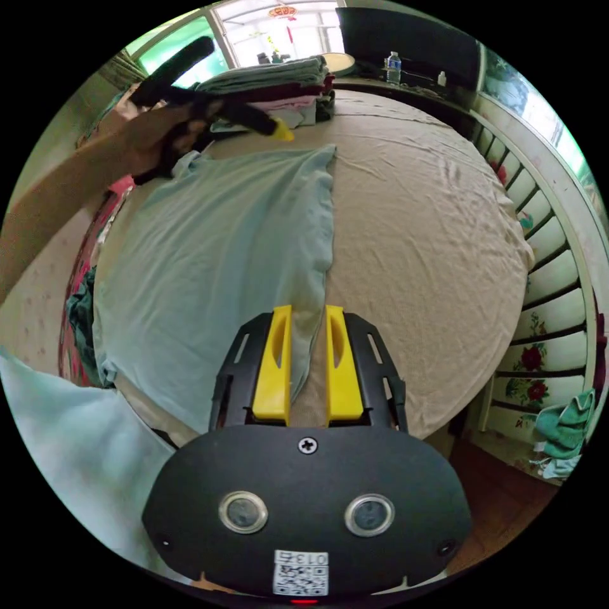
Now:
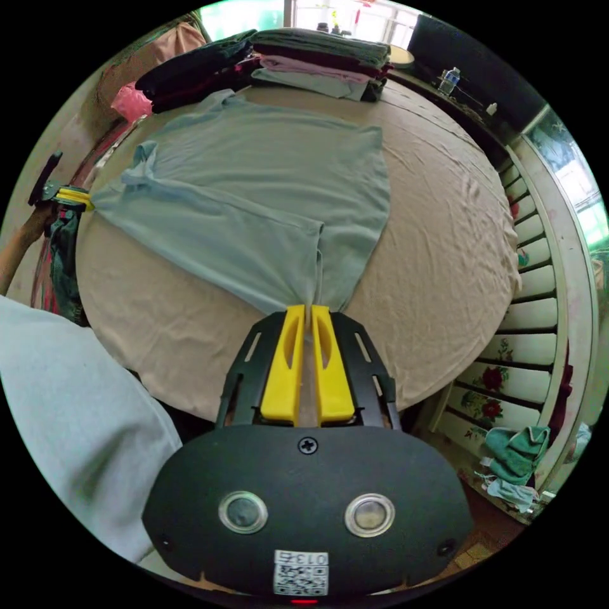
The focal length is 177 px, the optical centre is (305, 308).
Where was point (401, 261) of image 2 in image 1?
[392, 281]
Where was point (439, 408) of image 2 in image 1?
[485, 406]
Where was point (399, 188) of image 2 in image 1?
[374, 202]
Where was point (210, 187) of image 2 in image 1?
[194, 256]
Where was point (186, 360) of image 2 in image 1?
[203, 420]
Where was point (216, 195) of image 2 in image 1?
[201, 263]
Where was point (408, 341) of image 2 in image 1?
[419, 365]
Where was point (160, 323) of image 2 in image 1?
[176, 388]
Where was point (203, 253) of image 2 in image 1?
[199, 321]
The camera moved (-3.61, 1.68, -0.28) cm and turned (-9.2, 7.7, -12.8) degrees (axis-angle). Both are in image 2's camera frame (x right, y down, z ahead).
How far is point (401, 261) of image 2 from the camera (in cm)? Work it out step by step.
In image 1: (392, 281)
Lens distortion: too large to triangulate
Depth ≈ 19.0 cm
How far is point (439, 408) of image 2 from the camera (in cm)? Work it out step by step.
In image 1: (485, 406)
Lens distortion: too large to triangulate
Depth ≈ 68.7 cm
